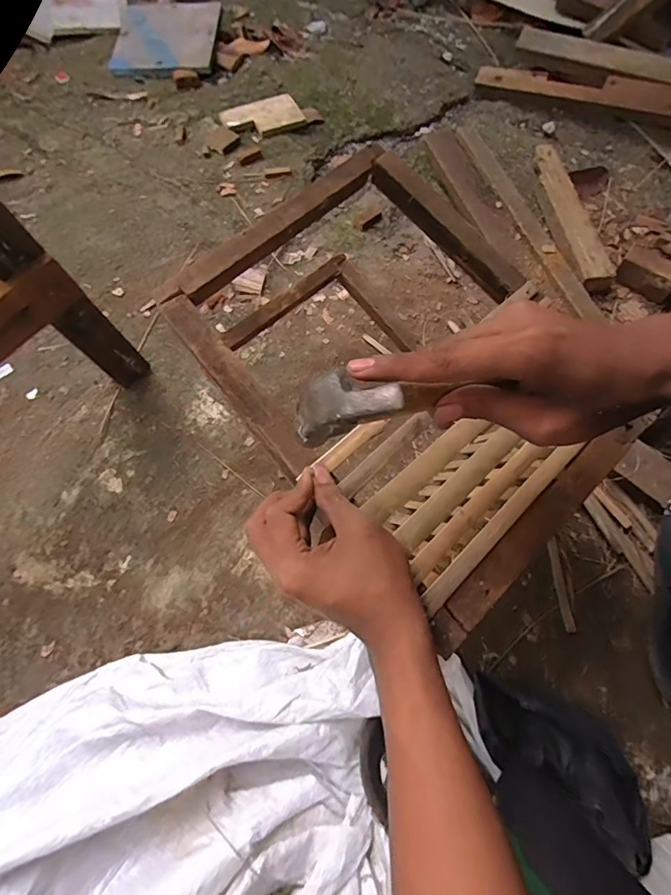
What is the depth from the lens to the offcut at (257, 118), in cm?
104.1
